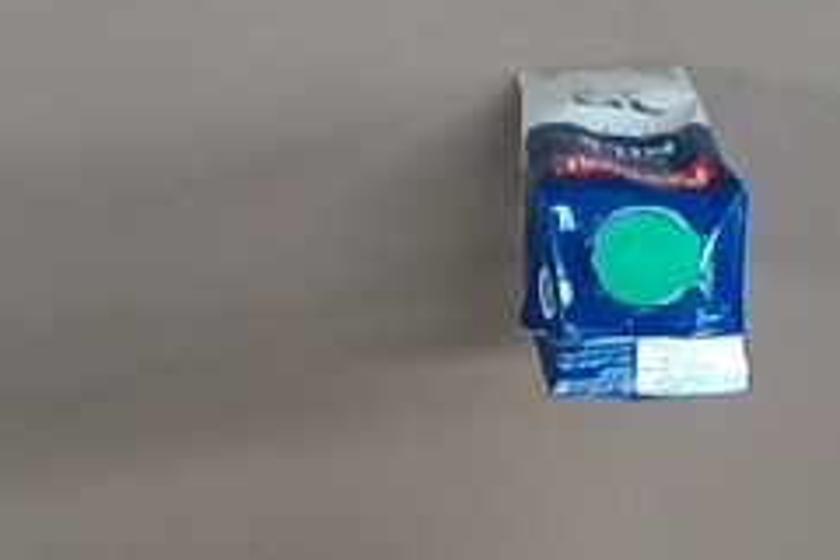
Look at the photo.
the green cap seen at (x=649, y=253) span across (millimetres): 35
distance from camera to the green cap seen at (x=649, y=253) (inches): 17.2
